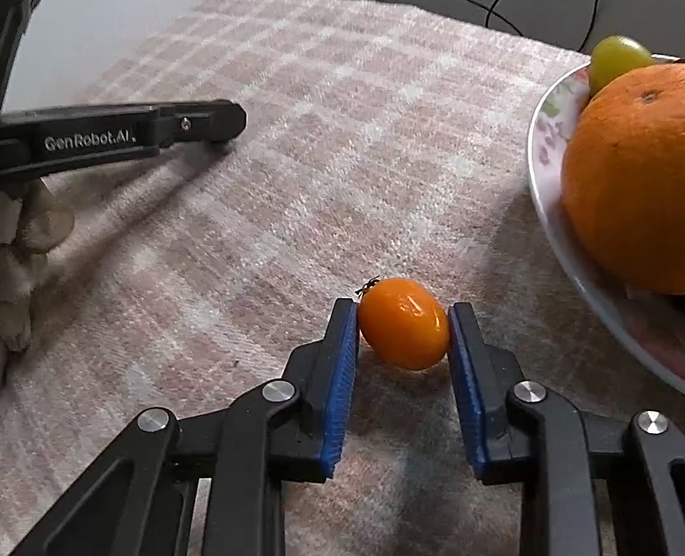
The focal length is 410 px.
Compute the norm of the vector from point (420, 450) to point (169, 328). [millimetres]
103 millimetres

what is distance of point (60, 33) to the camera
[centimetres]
27.4 centimetres

